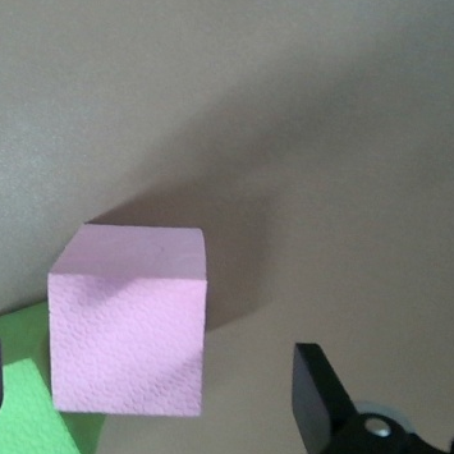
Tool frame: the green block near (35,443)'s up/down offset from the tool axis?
Target offset 5.3 cm down.

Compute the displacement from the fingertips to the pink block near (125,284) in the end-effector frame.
Go 1.0 cm left, 2.1 cm up and 2.4 cm forward.

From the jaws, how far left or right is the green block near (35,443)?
For the green block near (35,443): 5.1 cm left.

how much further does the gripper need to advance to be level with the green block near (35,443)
4.0 cm ahead.

